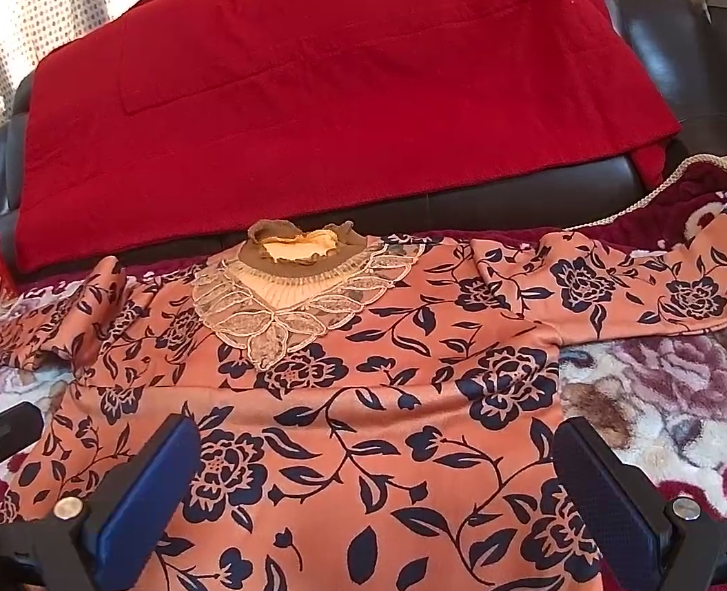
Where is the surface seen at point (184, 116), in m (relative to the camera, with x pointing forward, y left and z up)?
(0.630, 0.309, 0.305)

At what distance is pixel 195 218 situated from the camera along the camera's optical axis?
61.8 cm

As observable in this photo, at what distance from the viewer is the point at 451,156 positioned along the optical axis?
1.834 ft

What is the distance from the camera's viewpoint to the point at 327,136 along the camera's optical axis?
597 mm

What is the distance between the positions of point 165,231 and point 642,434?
2.199 feet

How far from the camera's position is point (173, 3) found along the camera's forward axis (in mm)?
576

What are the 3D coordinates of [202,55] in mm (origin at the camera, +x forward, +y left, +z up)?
(596, 276, 406)

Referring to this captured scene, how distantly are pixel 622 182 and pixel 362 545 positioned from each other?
0.573m

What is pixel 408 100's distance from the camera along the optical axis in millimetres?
573

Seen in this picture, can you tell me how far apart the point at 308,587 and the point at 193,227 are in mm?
561

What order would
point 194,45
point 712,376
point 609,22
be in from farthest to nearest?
1. point 194,45
2. point 609,22
3. point 712,376

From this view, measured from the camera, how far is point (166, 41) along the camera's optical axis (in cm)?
58.8

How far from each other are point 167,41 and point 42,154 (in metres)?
0.344

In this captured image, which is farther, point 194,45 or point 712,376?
point 194,45

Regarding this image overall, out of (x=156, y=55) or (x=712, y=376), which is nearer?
(x=712, y=376)

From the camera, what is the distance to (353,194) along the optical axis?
585mm

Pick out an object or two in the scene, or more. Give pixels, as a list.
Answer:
- sleeve (677, 283)

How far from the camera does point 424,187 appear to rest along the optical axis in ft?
1.850
